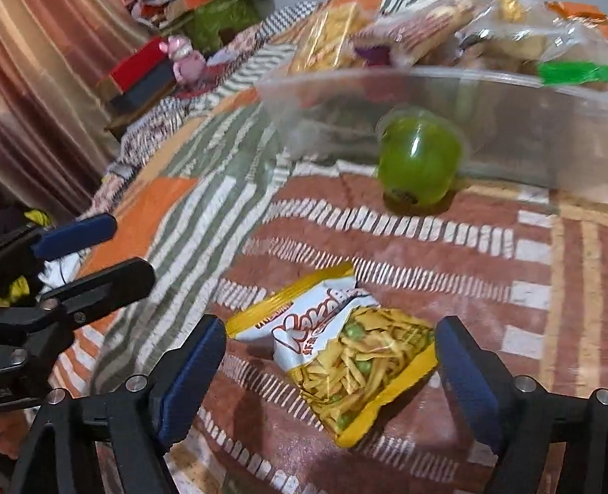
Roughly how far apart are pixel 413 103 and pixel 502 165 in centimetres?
6.3

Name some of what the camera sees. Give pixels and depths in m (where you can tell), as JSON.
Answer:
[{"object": "green jelly cup", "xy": [418, 164], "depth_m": 0.146}, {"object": "clear plastic bin", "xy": [584, 128]}, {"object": "yellow-and-white namkeen packet", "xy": [347, 344], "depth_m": 0.112}]

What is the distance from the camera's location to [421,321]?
0.117m

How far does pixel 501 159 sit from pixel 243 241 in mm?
177

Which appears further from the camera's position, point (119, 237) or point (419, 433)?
point (119, 237)

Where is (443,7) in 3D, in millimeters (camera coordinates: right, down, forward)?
(84, -151, 137)

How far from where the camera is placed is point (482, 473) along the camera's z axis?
7.7cm

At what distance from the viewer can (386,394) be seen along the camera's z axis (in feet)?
0.327

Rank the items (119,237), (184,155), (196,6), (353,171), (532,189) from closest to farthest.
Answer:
(532,189), (353,171), (119,237), (184,155), (196,6)

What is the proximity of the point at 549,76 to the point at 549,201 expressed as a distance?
2.98 inches

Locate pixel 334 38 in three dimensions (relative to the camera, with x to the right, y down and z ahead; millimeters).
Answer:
(17, -134, 167)

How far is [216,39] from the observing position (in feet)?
4.150

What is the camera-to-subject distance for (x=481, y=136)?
141 mm

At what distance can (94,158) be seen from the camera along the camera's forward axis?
4.476 ft

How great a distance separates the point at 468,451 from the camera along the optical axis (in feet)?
0.280

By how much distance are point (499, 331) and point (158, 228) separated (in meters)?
0.281

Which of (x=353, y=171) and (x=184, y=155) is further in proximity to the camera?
(x=184, y=155)

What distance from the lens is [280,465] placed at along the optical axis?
0.106 meters
